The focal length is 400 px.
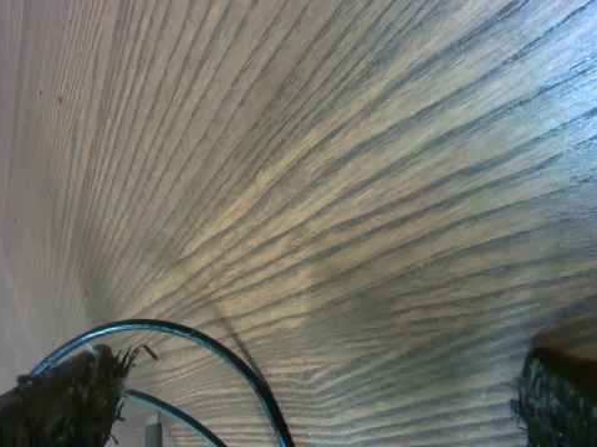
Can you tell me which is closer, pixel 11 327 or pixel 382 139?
pixel 382 139

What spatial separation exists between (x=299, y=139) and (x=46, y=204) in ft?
1.09

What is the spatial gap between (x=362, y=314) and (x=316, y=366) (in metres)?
0.04

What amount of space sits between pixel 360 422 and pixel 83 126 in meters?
0.24

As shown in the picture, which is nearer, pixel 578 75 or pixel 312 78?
pixel 578 75

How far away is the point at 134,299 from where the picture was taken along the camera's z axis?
27.1 cm

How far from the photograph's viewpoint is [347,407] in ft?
0.47

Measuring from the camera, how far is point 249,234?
0.16m

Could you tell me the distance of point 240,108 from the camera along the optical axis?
147 mm

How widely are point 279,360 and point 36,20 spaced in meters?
0.27

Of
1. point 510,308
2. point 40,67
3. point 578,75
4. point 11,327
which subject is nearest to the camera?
point 578,75

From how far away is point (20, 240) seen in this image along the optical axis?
501 mm

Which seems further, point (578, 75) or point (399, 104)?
point (399, 104)

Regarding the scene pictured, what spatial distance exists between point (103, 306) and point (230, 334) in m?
0.18

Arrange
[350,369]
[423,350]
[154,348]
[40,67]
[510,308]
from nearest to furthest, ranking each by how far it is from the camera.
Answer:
[510,308] < [423,350] < [350,369] < [154,348] < [40,67]

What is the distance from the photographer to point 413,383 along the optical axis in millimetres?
120

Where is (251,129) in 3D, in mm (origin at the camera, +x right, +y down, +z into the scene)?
(-16, -33, 145)

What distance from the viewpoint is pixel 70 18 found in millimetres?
235

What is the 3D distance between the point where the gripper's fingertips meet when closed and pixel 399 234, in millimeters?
41

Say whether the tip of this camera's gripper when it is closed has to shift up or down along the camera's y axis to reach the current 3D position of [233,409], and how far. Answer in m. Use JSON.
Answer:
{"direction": "down", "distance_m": 0.061}

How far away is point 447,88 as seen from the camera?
0.299 feet

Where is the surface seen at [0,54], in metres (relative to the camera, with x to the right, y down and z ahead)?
(-0.252, -0.144, 0.358)

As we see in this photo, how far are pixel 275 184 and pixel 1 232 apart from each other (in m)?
0.59

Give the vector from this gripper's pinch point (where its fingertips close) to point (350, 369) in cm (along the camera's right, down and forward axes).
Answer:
(1.1, 1.6, 4.4)

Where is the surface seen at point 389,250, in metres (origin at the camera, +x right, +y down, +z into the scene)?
(0.026, 0.008, 0.114)

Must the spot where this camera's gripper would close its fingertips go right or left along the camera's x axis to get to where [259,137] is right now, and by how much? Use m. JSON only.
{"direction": "left", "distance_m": 0.020}

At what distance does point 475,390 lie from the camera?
10.5 centimetres
